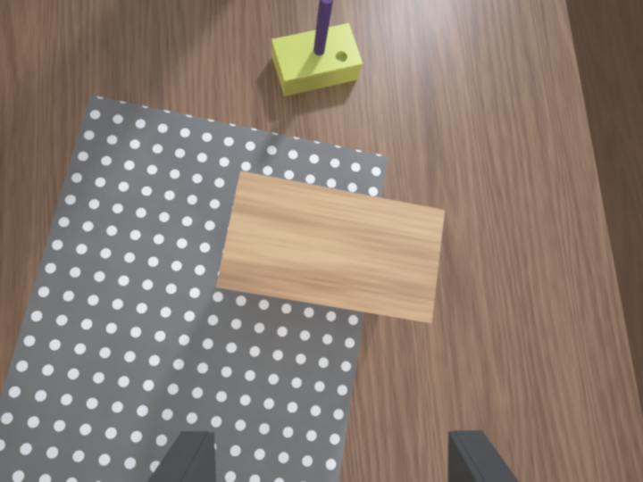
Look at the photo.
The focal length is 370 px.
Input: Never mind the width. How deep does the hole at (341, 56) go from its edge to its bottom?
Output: 0.5 centimeters
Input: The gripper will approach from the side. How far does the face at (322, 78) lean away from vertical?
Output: 0°
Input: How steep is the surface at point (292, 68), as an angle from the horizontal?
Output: 0°
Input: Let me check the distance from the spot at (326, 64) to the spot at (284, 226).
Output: 19.4 centimeters
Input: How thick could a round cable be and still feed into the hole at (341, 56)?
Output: 1.1 centimeters
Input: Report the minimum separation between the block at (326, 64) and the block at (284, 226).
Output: 11.8 centimeters
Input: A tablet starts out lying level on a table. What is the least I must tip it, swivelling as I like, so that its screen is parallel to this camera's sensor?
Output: 10°
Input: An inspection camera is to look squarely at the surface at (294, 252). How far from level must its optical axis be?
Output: 90°
